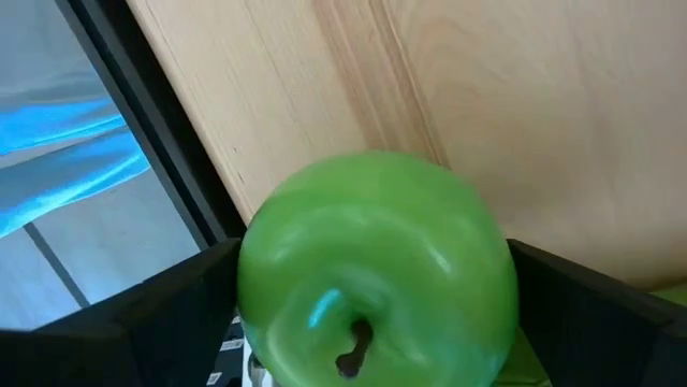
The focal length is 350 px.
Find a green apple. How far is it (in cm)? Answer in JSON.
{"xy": [370, 270], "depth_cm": 7.4}
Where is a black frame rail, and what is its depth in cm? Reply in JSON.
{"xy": [162, 141], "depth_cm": 13.4}
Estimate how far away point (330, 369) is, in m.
0.081
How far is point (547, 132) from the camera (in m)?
0.100
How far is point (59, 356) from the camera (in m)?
0.046
